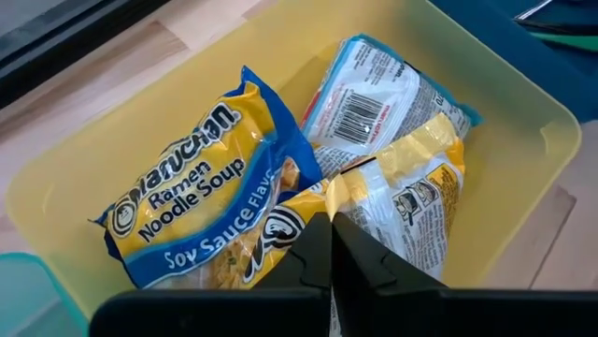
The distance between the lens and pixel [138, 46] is 241 mm.
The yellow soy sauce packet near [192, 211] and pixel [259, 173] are 39 mm apart.
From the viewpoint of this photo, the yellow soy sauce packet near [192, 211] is 155 mm away.
